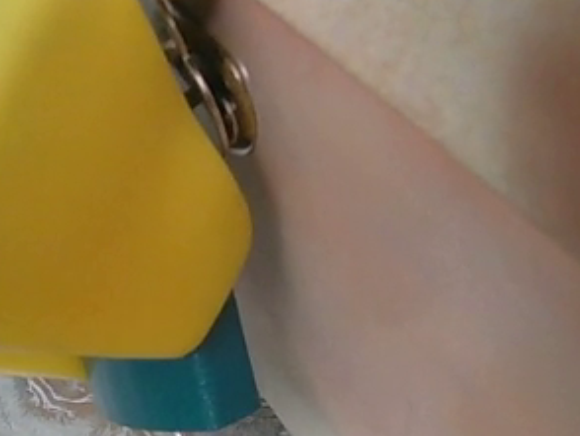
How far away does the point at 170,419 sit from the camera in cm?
7.8

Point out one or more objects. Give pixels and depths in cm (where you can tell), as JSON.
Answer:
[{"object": "pink box", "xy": [507, 320]}, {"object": "padlock", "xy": [174, 389], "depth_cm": 7.7}]

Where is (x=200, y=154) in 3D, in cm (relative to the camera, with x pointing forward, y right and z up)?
(6.9, -0.8, 0.6)

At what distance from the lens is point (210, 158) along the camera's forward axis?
0.231 ft

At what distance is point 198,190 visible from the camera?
0.07m

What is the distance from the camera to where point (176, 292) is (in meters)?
0.07

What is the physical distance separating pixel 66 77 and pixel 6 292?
1.6cm

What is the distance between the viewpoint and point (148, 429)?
0.260 ft

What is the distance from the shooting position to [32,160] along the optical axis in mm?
53

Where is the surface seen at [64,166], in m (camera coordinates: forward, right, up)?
(0.056, -0.017, 0.004)

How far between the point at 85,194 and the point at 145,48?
1.3 cm

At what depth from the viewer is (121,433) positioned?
14.5 cm

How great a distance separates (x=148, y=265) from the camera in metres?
0.07
